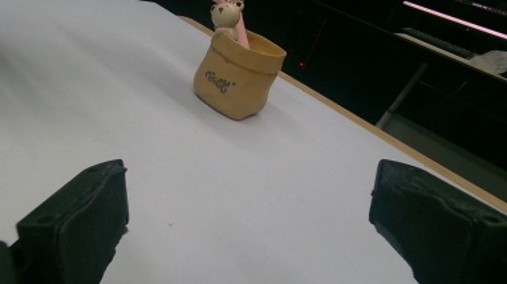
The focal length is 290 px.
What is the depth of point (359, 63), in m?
1.556
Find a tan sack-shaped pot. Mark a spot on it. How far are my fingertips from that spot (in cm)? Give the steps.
Where the fingertips would meet: pixel (247, 170), depth ≈ 11.2 cm
Tan sack-shaped pot: pixel (238, 71), depth ≈ 28.4 cm
Ahead = object depth - fingertip depth = 28.4 - 11.2 = 17.2 cm
Right of the fingertips ≈ 0.4 cm
Down from the fingertips ≈ -8.8 cm
Distance = √(ahead² + right² + down²) = √(17.2² + 0.4² + (-8.8)²) = 19.3 cm
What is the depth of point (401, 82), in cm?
142.7
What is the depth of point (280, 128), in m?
0.335
